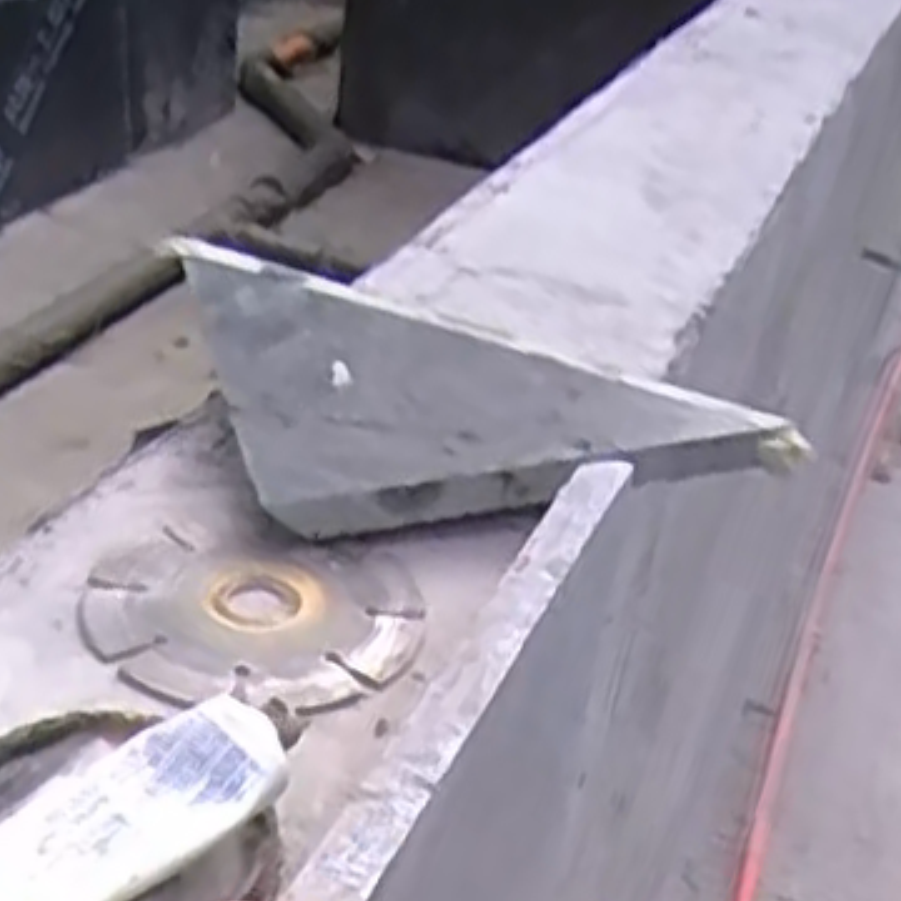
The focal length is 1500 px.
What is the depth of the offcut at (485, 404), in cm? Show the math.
Opposite edges: (173, 253), (809, 446)
Actual size ≈ 27.0 cm
Size in pixels = sqrt((809 - 173)^2 + (446 - 253)^2) = 665 px
Depth = focal length * actual size / size in pixels = 1500 * 27.0 / 665 = 60.9 cm
